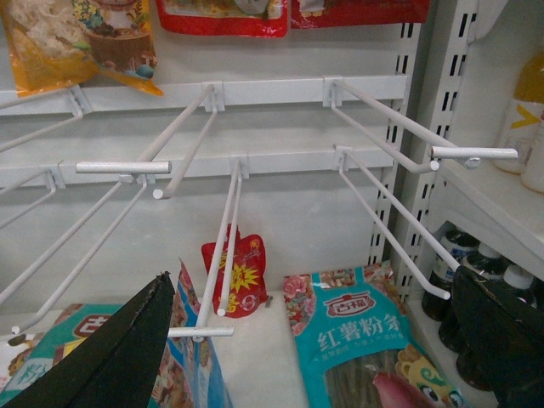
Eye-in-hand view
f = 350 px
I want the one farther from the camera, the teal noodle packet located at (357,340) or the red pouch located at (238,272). red pouch
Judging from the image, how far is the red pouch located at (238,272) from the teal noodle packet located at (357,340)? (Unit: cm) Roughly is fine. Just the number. 21
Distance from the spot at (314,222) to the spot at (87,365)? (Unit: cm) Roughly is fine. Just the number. 52
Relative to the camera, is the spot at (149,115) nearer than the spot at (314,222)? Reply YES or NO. YES
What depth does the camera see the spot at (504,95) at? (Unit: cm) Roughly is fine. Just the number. 49
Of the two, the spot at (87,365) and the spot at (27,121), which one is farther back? spot at (27,121)
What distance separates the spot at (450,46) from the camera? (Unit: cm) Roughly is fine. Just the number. 46
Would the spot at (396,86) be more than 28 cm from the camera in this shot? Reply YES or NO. YES
